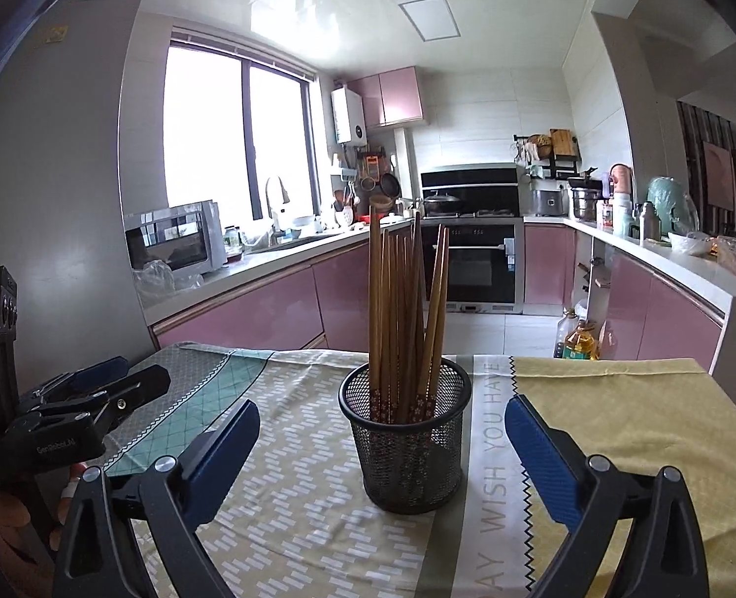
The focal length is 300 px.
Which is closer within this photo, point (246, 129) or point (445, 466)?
point (445, 466)

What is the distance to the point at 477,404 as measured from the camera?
11.58 inches

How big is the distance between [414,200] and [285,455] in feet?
8.85

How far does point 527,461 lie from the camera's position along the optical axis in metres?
0.08

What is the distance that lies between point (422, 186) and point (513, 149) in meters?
0.94

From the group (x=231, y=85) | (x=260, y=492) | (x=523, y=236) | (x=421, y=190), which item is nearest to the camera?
(x=260, y=492)

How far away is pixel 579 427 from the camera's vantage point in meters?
0.22

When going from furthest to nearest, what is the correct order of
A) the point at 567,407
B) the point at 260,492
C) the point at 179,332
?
the point at 179,332
the point at 567,407
the point at 260,492

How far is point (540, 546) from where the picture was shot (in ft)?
0.41

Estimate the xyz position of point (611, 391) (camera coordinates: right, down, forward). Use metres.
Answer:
(0.278, 0.102, 0.251)

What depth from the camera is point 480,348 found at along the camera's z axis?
71.50 inches

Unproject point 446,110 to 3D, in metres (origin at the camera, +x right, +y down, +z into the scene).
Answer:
(0.713, -1.799, 2.399)

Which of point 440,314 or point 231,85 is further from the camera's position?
point 231,85

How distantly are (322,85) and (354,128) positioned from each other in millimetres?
508

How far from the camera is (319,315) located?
1.29m

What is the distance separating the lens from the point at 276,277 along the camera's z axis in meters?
1.03

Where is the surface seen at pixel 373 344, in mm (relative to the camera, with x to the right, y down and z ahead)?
(4, 34, 226)

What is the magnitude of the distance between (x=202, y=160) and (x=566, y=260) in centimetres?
251.6

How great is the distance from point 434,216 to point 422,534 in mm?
2372

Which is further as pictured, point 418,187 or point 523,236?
point 418,187

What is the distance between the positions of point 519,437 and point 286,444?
0.25 m

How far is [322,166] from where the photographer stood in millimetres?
2315

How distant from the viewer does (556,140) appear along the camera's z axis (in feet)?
6.64
